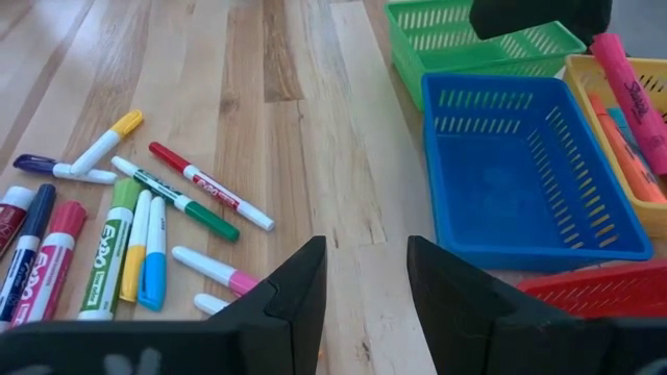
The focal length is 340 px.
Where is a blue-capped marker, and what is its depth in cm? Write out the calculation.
Pixel: (31, 163)
Opposite edges: (15, 160), (115, 180)
Size in the image = √((115 - 15)² + (180 - 160)²) = 102 px
Actual size ≈ 8.6 cm
Distance from the camera = focal length · actual size / size in the image = 340 · 8.6 / 102 = 28.7 cm
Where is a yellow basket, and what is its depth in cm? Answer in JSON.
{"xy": [585, 77], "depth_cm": 28.5}
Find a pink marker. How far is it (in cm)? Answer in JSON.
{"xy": [35, 308], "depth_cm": 20.6}
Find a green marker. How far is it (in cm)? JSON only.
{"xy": [183, 203], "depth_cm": 25.5}
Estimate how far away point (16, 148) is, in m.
0.30
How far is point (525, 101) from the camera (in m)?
0.28
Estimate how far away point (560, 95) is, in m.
0.27
